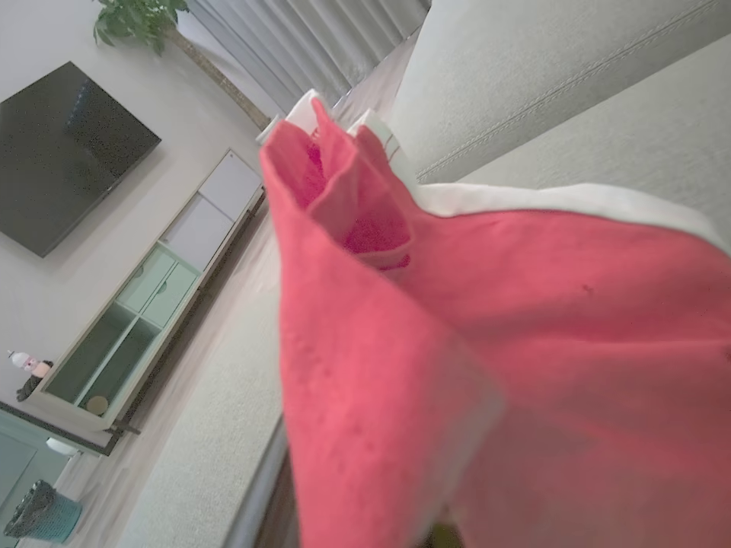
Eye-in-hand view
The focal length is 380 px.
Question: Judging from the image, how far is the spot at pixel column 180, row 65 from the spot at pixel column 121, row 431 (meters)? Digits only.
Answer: 2.915

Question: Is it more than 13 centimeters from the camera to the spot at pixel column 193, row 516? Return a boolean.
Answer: true

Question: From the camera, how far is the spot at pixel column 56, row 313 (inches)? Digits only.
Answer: 76.6

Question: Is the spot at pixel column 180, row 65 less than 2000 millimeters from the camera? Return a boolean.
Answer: false

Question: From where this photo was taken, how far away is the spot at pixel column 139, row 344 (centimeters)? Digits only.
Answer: 199.0

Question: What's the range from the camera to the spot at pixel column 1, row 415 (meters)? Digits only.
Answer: 1.744

